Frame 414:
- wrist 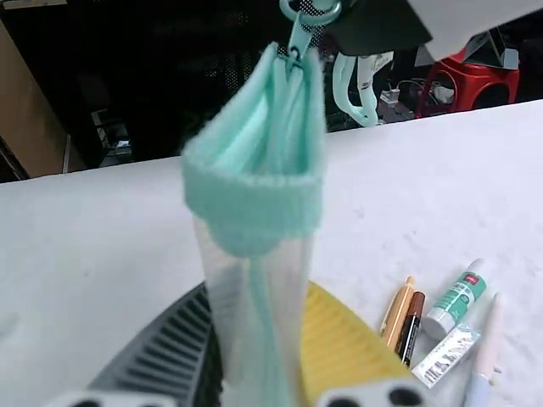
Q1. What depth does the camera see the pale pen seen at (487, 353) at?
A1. 263 millimeters

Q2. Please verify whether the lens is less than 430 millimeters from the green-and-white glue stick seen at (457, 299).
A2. Yes

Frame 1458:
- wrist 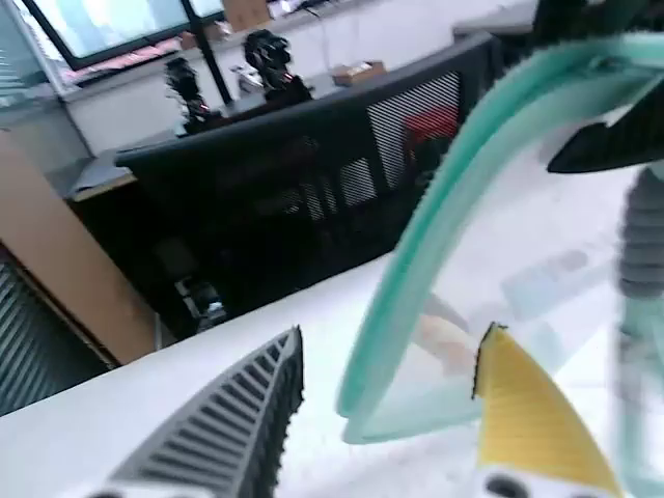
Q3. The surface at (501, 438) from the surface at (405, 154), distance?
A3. 632 millimeters

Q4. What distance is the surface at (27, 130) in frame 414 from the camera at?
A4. 1072 millimeters

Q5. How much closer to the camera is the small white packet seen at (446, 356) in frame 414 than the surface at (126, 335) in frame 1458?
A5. 970 millimeters

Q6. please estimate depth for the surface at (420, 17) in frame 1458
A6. 2237 millimeters

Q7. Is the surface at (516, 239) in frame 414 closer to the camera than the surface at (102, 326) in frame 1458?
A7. Yes

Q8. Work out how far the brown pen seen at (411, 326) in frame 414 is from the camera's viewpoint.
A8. 275 millimeters

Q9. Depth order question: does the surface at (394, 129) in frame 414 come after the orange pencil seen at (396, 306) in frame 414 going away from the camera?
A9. Yes

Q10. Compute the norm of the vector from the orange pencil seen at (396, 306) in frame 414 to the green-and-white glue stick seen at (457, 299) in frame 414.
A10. 44 millimeters

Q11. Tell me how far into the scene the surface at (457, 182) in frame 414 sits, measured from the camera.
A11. 408 millimeters

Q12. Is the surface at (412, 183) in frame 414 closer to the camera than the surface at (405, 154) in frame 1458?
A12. Yes

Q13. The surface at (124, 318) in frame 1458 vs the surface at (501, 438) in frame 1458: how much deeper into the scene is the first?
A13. 1188 millimeters

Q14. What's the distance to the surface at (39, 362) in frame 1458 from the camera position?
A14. 1012 millimeters

